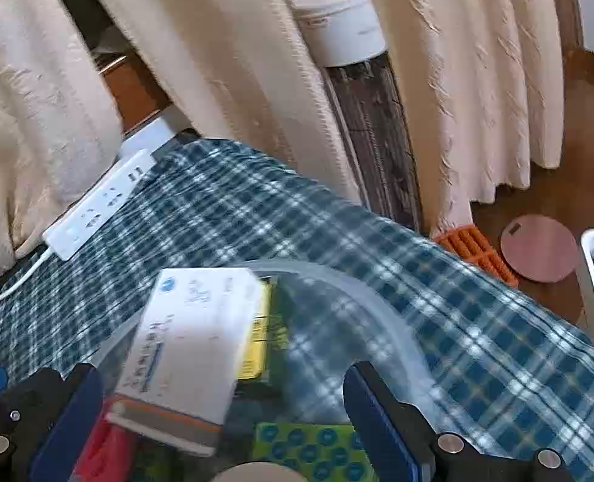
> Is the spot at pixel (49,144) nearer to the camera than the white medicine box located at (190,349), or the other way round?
white medicine box located at (190,349)
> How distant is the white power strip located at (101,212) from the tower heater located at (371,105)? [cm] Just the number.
43.4
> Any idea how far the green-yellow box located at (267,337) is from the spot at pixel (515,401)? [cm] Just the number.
13.5
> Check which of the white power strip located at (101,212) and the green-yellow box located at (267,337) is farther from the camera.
white power strip
